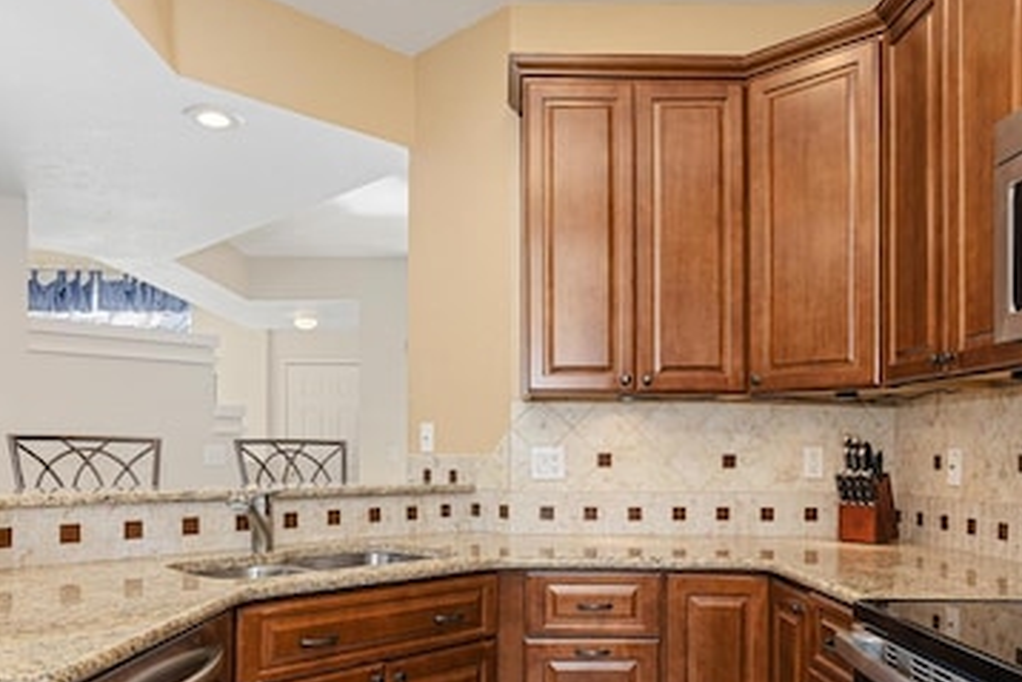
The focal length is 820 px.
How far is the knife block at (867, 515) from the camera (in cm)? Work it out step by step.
Edge pixels: (882, 473), (882, 545)
Real span ~ 22.8 cm
Span in the image = 545 - 473 = 72 px
Depth = focal length * real span / span in the image = 820 * 22.8 / 72 = 259.7 cm
